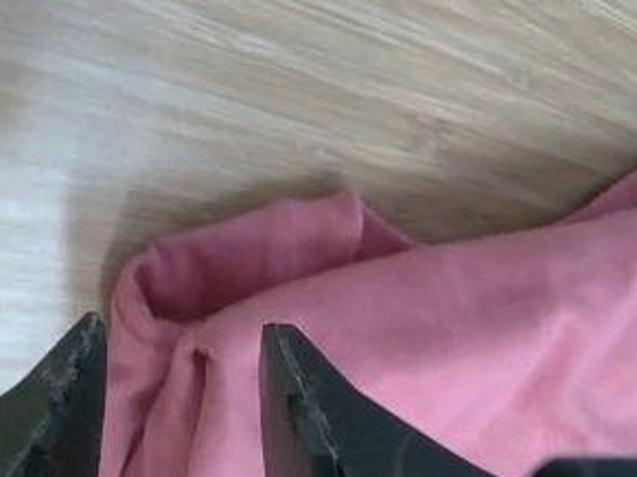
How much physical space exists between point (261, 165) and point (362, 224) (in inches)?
1.31

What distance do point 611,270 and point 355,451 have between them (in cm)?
18.0

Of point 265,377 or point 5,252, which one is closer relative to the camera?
point 265,377

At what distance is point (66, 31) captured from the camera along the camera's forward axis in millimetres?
177

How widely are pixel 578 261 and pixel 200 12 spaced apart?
0.125 metres

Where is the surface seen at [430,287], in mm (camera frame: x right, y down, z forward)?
(27, 12, 222)

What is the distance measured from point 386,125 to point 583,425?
0.113 m

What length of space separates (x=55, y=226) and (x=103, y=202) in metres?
0.013

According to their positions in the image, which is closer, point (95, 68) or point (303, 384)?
point (303, 384)

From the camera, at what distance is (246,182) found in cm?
22.0

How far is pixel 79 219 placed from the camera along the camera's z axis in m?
0.196

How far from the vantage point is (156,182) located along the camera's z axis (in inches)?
8.05

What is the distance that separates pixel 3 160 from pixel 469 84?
135 millimetres

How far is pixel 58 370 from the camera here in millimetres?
114

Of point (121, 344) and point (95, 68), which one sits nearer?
point (95, 68)

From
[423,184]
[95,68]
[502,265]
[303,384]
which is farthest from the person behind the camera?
[423,184]

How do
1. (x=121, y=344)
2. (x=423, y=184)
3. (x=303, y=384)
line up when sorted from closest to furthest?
(x=303, y=384)
(x=121, y=344)
(x=423, y=184)

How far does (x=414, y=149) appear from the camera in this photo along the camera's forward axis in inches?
9.85

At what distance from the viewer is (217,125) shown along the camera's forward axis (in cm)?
20.8

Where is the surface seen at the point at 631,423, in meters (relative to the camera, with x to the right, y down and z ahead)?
(0.099, 0.059, 0.290)

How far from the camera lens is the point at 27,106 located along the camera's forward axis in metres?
0.178

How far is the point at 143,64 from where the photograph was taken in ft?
0.624

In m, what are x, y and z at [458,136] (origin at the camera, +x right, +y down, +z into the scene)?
(0.040, -0.030, 0.258)
